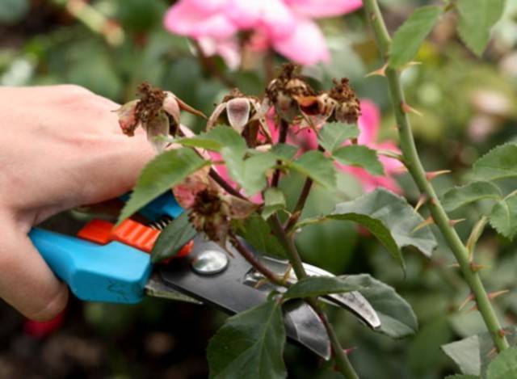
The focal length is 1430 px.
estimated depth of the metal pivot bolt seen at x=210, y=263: 607 mm
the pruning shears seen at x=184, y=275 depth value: 601 mm
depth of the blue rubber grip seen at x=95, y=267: 607 mm
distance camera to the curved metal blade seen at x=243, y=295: 584 mm
